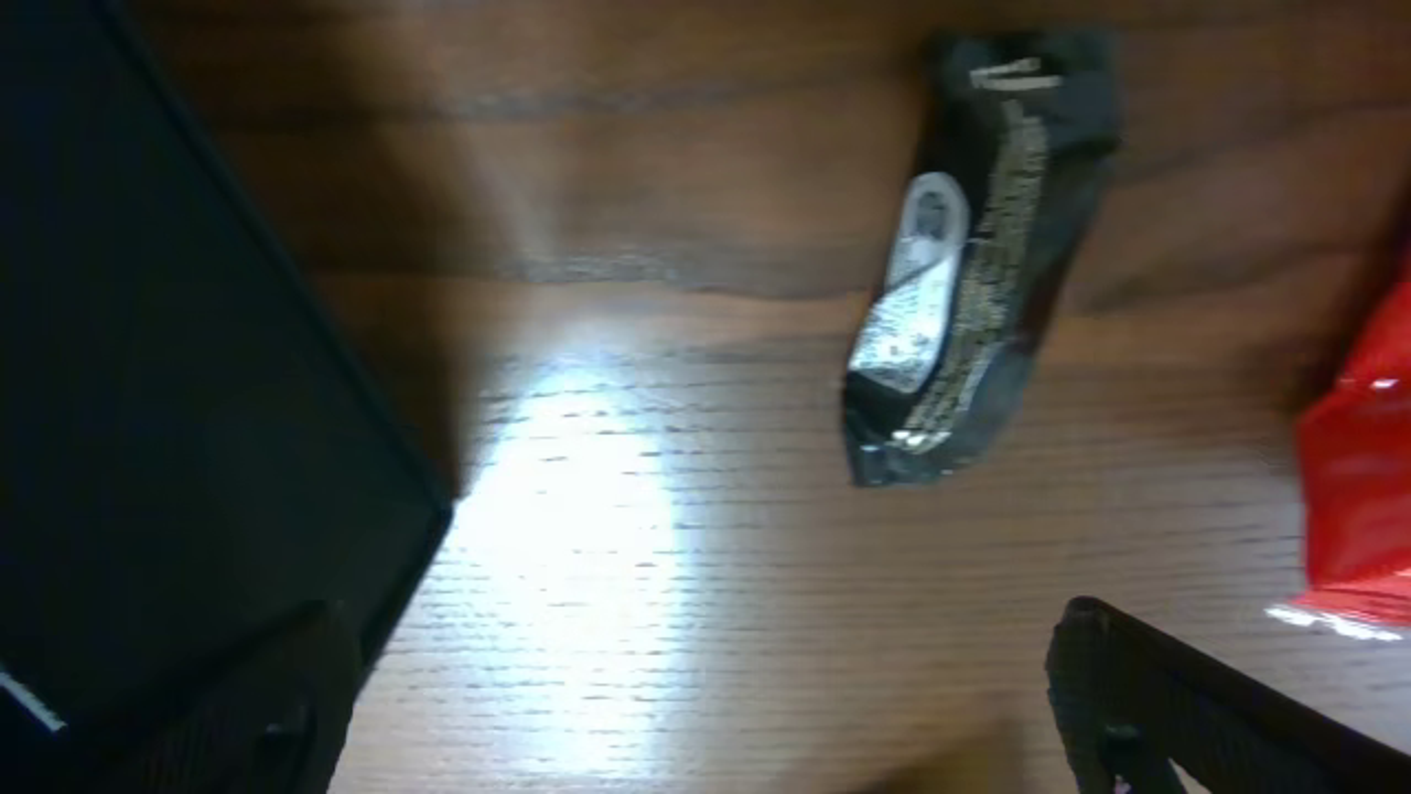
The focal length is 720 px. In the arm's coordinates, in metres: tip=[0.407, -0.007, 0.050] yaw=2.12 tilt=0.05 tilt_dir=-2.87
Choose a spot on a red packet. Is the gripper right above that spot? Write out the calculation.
Red packet: pixel (1354, 428)
Spot straight below the gripper: (696, 449)
Gap right in the picture ≈ 0.120 m
Gap up in the picture ≈ 0.014 m
Picture right, in the arm's axes = (cos(yaw), sin(yaw)) = (cos(2.12), sin(2.12)) = (-0.522, 0.853)
Picture up, in the arm's axes = (-sin(yaw), cos(yaw)) = (-0.853, -0.522)
Move = gap right × picture right + gap up × picture up = 0.120 × (-0.522, 0.853) + 0.014 × (-0.853, -0.522) = (-0.075, 0.095) m
Target = tip + move = (0.407, -0.007) + (-0.075, 0.095) = (0.332, 0.088) m
Distance to move = √((-0.075)² + 0.095²) = 0.121 m
Lined up (within 0.02 m)? 0.121 ≥ 0.02, so no
